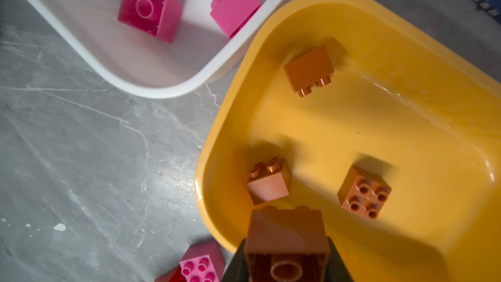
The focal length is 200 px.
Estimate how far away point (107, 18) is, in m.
0.13
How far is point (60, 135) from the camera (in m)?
0.20
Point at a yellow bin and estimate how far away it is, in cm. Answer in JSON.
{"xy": [399, 124], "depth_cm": 17.4}
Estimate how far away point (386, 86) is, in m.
0.17
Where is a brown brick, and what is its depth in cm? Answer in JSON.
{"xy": [285, 237], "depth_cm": 7.6}
